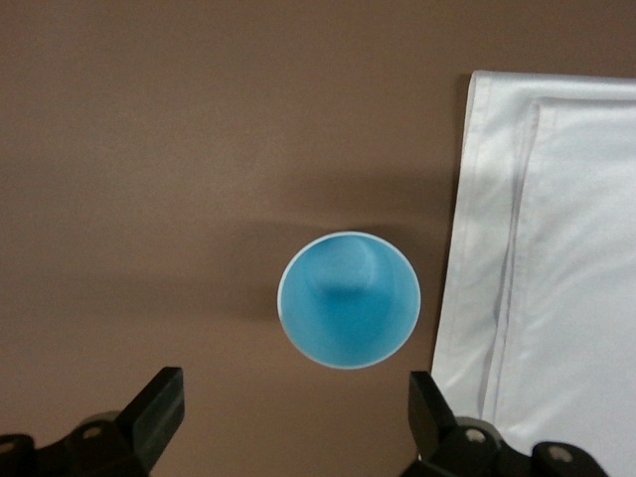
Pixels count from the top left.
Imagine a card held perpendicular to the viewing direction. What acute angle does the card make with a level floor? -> roughly 8°
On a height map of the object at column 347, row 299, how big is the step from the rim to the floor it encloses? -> roughly 8 cm
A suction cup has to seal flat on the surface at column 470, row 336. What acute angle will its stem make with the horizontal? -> roughly 89°
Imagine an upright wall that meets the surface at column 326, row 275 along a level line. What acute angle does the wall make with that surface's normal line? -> roughly 2°
